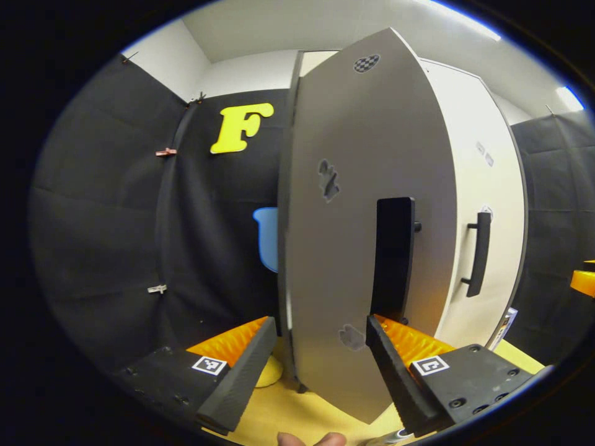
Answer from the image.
How much more distant from the viewpoint is point (x=200, y=179) than point (x=409, y=342)?
~29.2 inches.

Camera-to-point (x=273, y=280) range?
~32.7 inches.

distance from camera to point (x=269, y=273)?
~32.7 inches.

Can you estimate how far point (x=189, y=344) is from point (x=409, y=342)?
~45.7 inches.

How far is point (x=254, y=163) from me, looking through this camera?
~32.9 inches.

Who is nearer to the camera, point (x=207, y=358) or point (x=189, y=344)?
Point (x=207, y=358).

